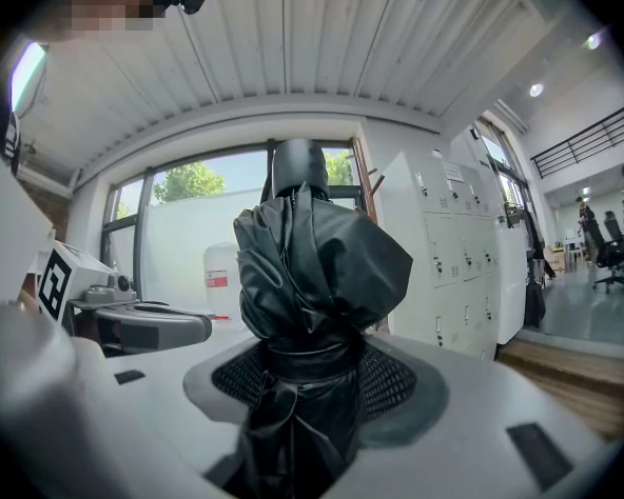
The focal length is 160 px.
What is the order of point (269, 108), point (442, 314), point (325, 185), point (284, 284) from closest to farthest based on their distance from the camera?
point (284, 284) → point (325, 185) → point (442, 314) → point (269, 108)

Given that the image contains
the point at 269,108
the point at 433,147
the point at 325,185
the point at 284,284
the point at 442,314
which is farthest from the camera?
the point at 433,147

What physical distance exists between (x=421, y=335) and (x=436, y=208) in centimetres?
79.3

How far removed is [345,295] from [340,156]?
1948 mm

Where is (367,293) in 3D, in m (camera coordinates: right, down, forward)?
(0.027, 0.022, 0.075)

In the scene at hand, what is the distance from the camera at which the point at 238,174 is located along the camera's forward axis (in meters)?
1.508

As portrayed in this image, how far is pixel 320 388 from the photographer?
7.7cm

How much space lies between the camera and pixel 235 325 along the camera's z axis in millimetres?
836

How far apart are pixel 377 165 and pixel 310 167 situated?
1.487 meters

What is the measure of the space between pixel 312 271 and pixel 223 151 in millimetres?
2101

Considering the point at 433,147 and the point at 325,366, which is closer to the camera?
the point at 325,366

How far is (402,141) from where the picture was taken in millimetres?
1355

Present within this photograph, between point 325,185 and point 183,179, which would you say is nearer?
point 325,185

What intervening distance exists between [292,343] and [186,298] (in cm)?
186.0

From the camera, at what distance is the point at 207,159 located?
150.4cm

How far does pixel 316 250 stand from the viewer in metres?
0.073

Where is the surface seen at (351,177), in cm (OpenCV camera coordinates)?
(43.5, -80.3, 164.3)

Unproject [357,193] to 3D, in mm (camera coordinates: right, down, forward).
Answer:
(455, -564, 1498)

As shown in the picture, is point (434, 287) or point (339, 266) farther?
point (434, 287)

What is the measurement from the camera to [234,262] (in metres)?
0.913

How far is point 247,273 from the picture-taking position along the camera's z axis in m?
0.078

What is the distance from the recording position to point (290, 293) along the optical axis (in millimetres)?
73

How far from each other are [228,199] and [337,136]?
1.363 metres
